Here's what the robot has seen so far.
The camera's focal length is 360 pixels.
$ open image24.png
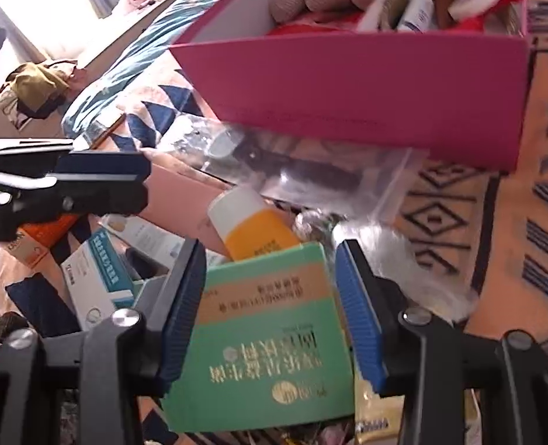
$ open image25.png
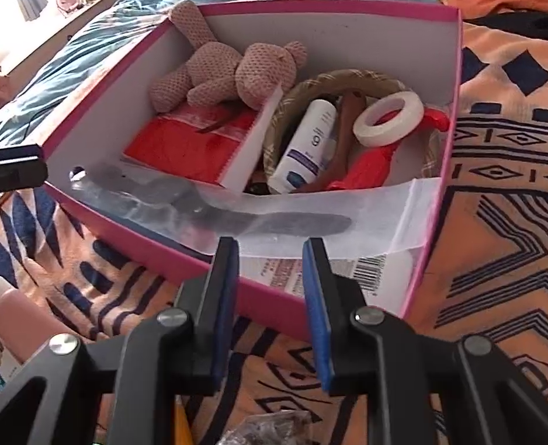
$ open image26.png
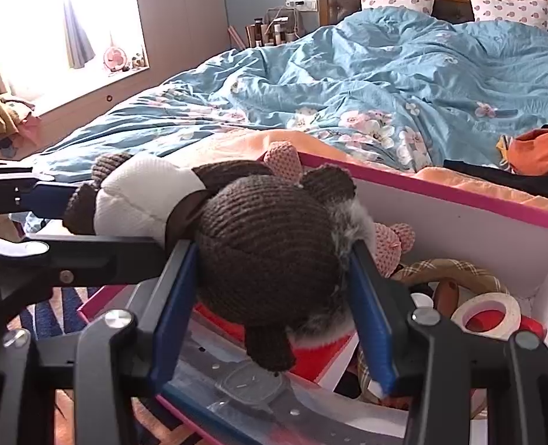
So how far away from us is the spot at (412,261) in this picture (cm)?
roughly 32.5 cm
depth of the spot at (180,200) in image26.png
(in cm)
roughly 13.1 cm
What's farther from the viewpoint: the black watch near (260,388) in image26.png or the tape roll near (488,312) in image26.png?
the tape roll
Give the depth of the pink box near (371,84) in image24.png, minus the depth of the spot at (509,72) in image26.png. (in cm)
-85.1 cm
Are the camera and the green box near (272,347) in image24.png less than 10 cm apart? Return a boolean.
false
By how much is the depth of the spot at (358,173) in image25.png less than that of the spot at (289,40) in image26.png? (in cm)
194.6 cm
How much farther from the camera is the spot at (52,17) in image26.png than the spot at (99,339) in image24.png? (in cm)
169.0 cm
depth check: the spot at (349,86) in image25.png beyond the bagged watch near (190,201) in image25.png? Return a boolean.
true
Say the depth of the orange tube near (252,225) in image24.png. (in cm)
roughly 22.8 cm
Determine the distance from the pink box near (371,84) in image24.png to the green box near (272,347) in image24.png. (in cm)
roughly 16.4 cm
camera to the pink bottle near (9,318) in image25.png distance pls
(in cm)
roughly 22.8 cm
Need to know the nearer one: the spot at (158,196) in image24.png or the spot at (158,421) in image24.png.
the spot at (158,421) in image24.png
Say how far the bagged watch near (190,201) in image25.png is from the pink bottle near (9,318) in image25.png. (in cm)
roughly 18.6 cm
